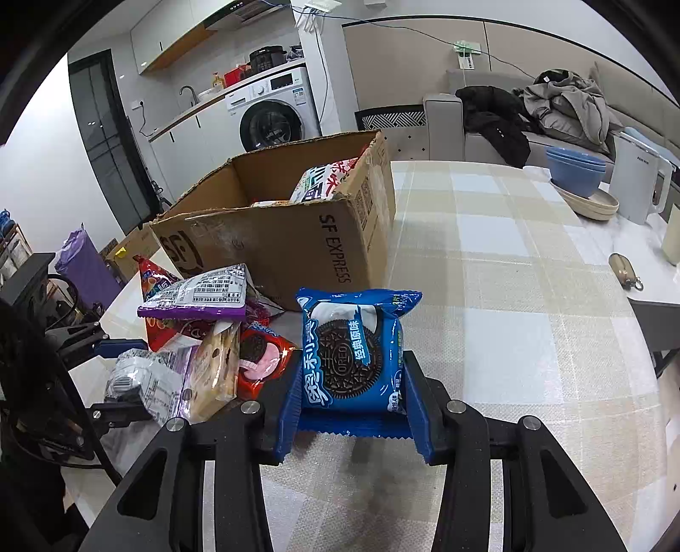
Can you tell how far the point at (236, 139) is from the camera? Give it in centimeters. Don't use digits. Answer: one hundred seventy-three centimetres
Estimate the distance between the camera and the point at (266, 321). Give it in centimeters. Don't use digits. Answer: twenty-one centimetres
Less than 30 centimetres between the lens and the point at (216, 223)? Answer: yes
Give me the range from the camera to the point at (469, 99). Give it in centimeters. Don't use digits. Answer: one hundred seven centimetres
How much distance separates the camera from the point at (426, 207)? Give it in centimeters. Don't use digits. Answer: thirty-four centimetres
What's the camera depth reading for the point at (514, 274)? Give it in centimeters. Don't use digits. Answer: twenty-three centimetres
